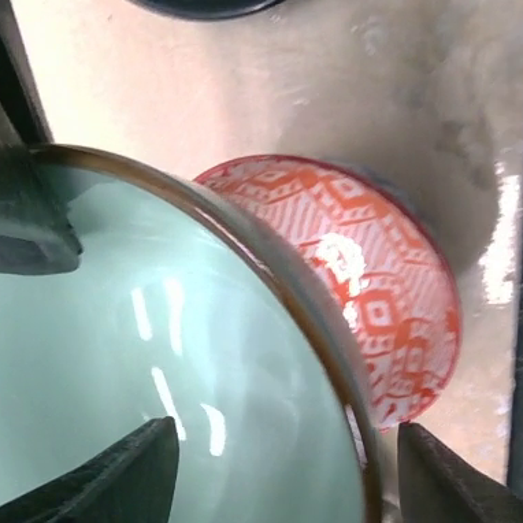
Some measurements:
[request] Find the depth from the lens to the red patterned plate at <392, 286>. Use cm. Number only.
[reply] 18.6
